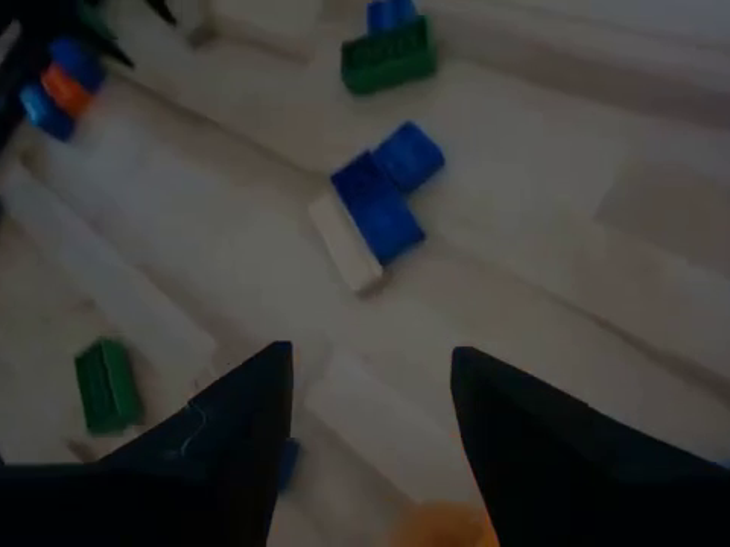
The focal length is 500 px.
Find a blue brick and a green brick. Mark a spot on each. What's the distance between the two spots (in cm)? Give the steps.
Blue brick: at (376, 204), depth ≈ 30.4 cm
Green brick: at (385, 60), depth ≈ 33.5 cm
Offset in the image plane ≈ 10.3 cm
Depth offset = 33.5 - 30.4 = 3.1 cm
Distance = sqrt(offset in the image plane^2 + depth offset^2) = sqrt(10.3^2 + 3.1^2) = 10.8 cm
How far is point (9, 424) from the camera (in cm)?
41.8
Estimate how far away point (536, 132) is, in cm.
29.6
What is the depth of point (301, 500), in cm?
29.0
